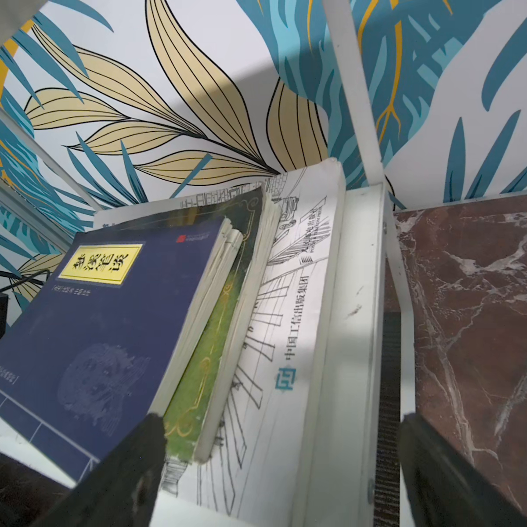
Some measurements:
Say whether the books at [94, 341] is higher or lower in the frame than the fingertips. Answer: The books at [94, 341] is higher in the frame.
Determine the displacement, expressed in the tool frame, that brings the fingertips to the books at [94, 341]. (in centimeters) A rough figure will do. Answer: It's 11cm left, 3cm down and 7cm forward.
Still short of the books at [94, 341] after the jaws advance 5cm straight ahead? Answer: Yes
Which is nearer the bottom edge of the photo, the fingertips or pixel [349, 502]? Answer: Pixel [349, 502] is closer to the bottom edge than the fingertips.
